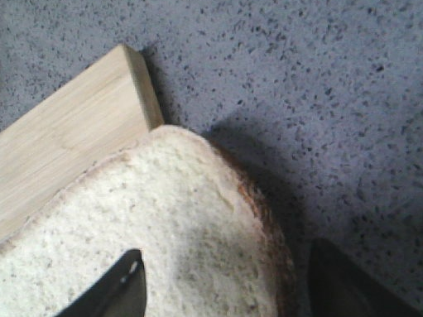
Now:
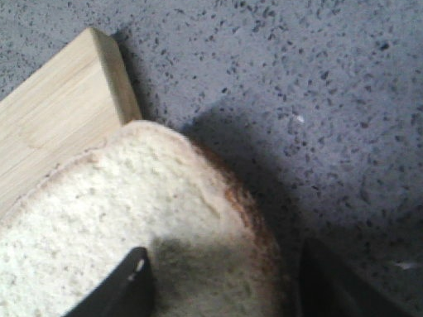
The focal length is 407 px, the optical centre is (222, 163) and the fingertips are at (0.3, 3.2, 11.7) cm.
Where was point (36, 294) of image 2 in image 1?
[70, 275]
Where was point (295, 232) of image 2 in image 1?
[299, 226]
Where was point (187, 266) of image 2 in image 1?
[203, 251]
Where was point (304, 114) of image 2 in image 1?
[309, 124]
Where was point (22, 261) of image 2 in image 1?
[59, 247]
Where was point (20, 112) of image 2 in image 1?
[53, 117]
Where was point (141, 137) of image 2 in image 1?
[168, 140]
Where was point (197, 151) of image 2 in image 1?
[215, 152]
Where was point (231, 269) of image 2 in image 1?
[242, 253]
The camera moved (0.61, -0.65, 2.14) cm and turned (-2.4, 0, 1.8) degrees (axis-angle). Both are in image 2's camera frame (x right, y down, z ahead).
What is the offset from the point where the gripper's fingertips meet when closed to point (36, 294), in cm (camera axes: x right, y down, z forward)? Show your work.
Match in image 1: (70, 275)
Lens distortion: small
Corrected for the turn = (70, 275) rotated by (2.4, 0, -1.8) degrees = (75, 262)
Shift in x = 75 - 36 = 39 px
Pixels from centre = 75 - 222 = -147 px
Depth = (focal length * move right - pixels from centre * move ahead) / shift = (407 * 0.61 - (-147) * 2.14) / 39 = (248.27 - (-314.58)) / 39 = 562.85 / 39 = 14.4 cm
Right of the camera = (x - centre x) * depth / focal length = (36 - 222) * 14.4 / 407 = -6.6 cm
Down from the camera = (y - centre y) * depth / focal length = (294 - 163) * 14.4 / 407 = 4.6 cm
Offset = (right, down, depth) - fingertips = (-6.6, 4.6, 14.4) - (0.3, 3.2, 11.7) = (-6.9, 1.4, 2.7) cm
Would the fingertips close on that exact spot? no
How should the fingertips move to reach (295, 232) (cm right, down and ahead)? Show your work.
Match in image 1: (299, 226)
Lens distortion: small
Corrected for the turn = (299, 226) rotated by (2.4, 0, -1.8) degrees = (300, 206)
Shift in y = 206 - 232 = -26 px
Pixels from centre = 206 - 163 = 43 px
Depth = (focal length * move down - pixels from centre * move ahead) / shift = (407 * (-0.65) - 43 * 2.14) / (-26) = (-264.55 - 92.02) / (-26) = -356.57 / (-26) = 13.7 cm
Right of the camera = (x - centre x) * depth / focal length = (295 - 222) * 13.7 / 407 = 2.5 cm
Down from the camera = (y - centre y) * depth / focal length = (232 - 163) * 13.7 / 407 = 2.3 cm
Offset = (right, down, depth) - fingertips = (2.5, 2.3, 13.7) - (0.3, 3.2, 11.7) = (2.2, -0.9, 2.0) cm
Would the fingertips close on that exact spot? no
